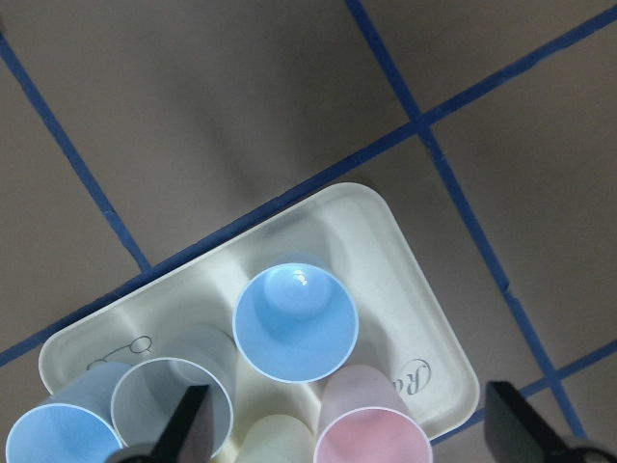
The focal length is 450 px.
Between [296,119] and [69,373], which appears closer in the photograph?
[296,119]

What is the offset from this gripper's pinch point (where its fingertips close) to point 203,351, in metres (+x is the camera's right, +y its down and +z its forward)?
(-0.084, 0.021, 0.136)

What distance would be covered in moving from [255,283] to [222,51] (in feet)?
0.561

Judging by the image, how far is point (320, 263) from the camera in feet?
1.058

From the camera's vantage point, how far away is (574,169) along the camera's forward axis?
34.5 cm

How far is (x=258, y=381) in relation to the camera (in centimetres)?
36.6

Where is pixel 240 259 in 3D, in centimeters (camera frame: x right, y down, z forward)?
(-5.5, 2.1, 35.0)

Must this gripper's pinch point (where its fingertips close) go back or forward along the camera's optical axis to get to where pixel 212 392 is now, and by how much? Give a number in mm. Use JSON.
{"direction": "forward", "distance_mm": 135}

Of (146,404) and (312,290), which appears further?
(312,290)

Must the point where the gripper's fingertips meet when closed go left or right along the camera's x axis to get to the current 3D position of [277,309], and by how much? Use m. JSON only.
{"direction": "left", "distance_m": 0.039}

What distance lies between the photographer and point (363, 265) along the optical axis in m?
0.353

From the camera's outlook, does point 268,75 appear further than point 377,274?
No

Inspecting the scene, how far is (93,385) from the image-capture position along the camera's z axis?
0.308 meters

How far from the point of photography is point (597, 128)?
13.39 inches

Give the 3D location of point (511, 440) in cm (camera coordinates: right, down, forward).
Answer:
(5.7, 5.9, 12.6)

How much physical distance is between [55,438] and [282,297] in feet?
0.589

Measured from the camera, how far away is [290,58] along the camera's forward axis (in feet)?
1.080

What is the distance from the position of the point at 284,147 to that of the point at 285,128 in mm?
14

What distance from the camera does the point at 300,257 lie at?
12.75 inches

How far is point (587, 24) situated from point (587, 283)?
0.198 m

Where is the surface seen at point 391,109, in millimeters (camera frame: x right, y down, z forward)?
(61, -93, 336)

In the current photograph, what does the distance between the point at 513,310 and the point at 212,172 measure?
0.264m

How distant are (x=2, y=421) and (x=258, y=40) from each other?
373 millimetres

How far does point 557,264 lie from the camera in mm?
357

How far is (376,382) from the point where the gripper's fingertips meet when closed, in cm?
17.6

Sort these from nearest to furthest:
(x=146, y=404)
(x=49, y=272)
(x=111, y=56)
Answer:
(x=146, y=404)
(x=111, y=56)
(x=49, y=272)

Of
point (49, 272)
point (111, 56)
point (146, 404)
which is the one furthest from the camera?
point (49, 272)
